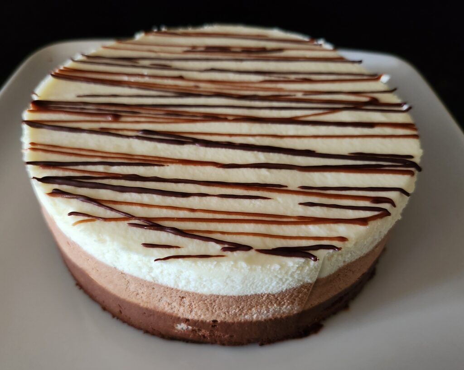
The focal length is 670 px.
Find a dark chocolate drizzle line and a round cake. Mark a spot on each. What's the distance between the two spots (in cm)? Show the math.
Dark chocolate drizzle line: at (227, 146), depth ≈ 30.7 cm
Round cake: at (219, 178), depth ≈ 29.2 cm
Gap in the image plane ≈ 1.5 cm
Depth gap = 30.7 − 29.2 = 1.5 cm
Distance = √(gap in the image plane² + depth gap²) = √(1.5² + 1.5²) = 2.1 cm
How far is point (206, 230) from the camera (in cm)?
27.0
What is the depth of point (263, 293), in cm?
27.4
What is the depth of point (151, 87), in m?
0.344
